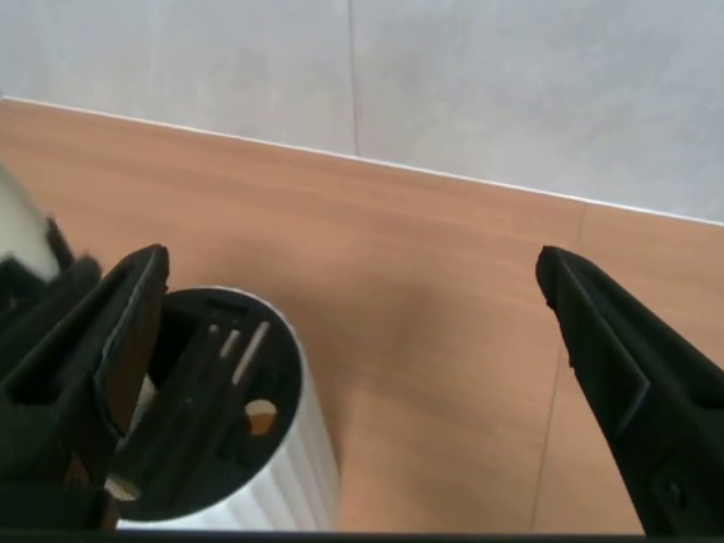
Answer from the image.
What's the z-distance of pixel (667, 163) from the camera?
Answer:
I'd estimate 611 millimetres.
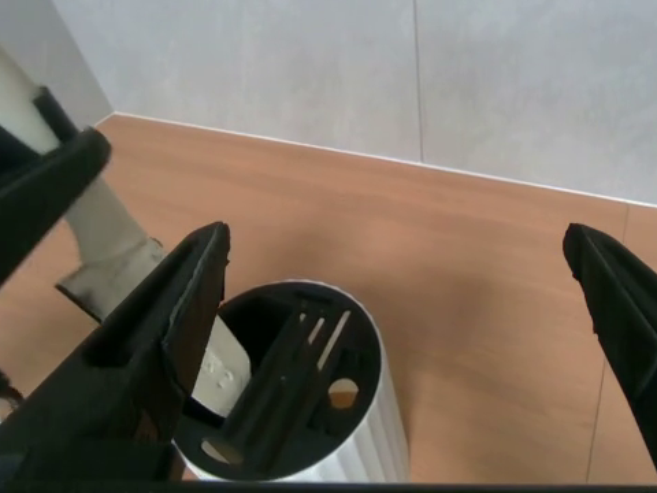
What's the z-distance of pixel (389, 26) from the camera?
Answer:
I'd estimate 626 millimetres.
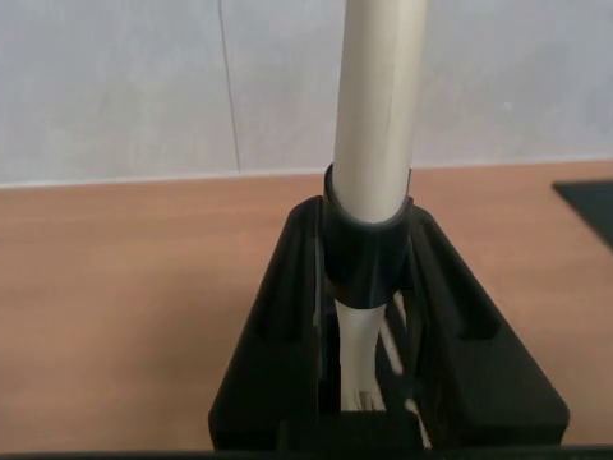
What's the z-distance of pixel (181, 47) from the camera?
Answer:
I'd estimate 576 millimetres.
